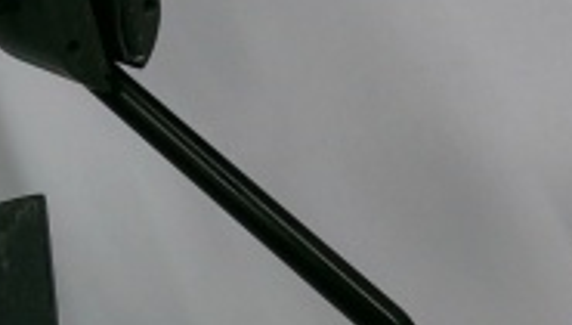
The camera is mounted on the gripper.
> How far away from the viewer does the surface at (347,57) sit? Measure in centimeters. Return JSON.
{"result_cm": 25.4}
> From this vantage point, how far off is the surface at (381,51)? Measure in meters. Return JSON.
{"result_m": 0.262}
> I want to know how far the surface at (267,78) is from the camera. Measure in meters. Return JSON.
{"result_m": 0.237}
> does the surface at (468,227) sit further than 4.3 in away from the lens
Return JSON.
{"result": true}
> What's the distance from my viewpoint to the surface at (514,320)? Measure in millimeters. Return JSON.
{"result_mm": 230}
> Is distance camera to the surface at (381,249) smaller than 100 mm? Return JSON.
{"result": false}
